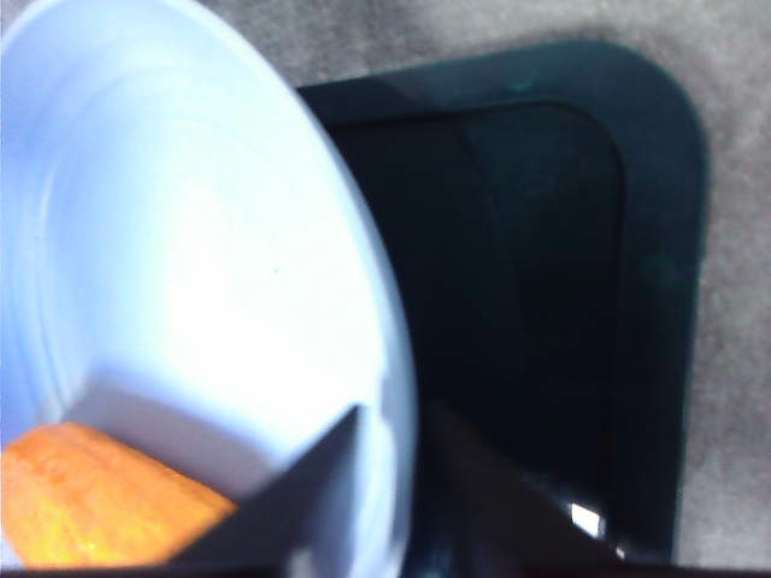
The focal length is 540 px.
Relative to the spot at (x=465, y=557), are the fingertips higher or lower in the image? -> higher
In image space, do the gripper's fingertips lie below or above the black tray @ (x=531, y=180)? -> below
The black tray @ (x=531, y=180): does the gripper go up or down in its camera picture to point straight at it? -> up
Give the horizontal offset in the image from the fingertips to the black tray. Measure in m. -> 0.026 metres to the right
